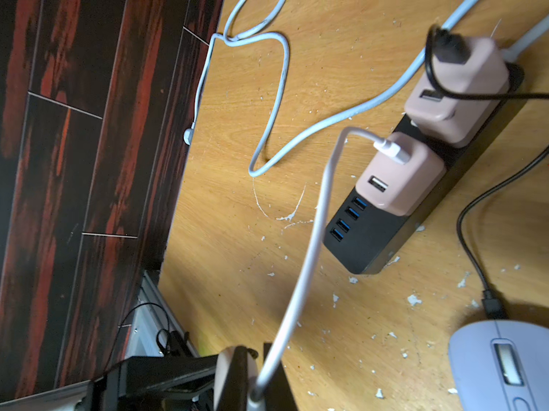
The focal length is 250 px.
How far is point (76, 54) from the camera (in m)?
0.44
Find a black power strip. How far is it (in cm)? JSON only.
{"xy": [376, 235], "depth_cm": 18.5}
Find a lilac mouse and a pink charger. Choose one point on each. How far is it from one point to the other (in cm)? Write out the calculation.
Lilac mouse: pixel (519, 380), depth: about 12.8 cm
Pink charger: pixel (402, 171), depth: about 13.9 cm
Offset in the image plane: about 11.7 cm
Depth offset = 13.9 - 12.8 = 1.1 cm
Straight-line distance = sqrt(offset in the image plane^2 + depth offset^2) = sqrt(11.7^2 + 1.1^2) = 11.8 cm
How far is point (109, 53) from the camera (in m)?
0.47
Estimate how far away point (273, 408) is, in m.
0.07
